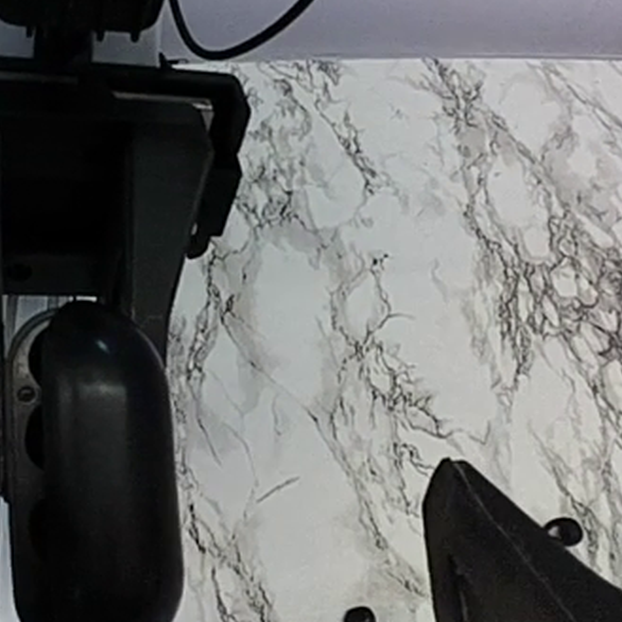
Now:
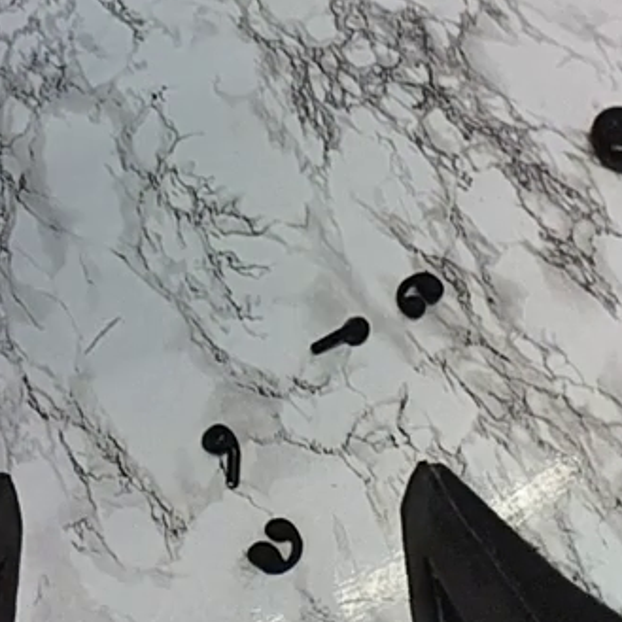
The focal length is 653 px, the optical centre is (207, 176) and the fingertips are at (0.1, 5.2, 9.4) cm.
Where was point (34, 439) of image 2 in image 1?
[186, 567]
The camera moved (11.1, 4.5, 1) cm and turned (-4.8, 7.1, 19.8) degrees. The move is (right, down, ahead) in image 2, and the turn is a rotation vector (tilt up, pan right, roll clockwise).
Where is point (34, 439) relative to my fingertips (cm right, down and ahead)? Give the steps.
Same point in image 1: (186, 567)
Lens distortion: too large to triangulate
Depth by eye ≈ 32.2 cm
Right of the camera ≈ -9.2 cm
Down from the camera ≈ 14.1 cm
Offset = (right, down, depth) − fingertips = (-9.2, 14.1, 32.2) − (0.1, 5.2, 9.4) = (-9.3, 8.9, 22.8) cm
Between the fingers? no
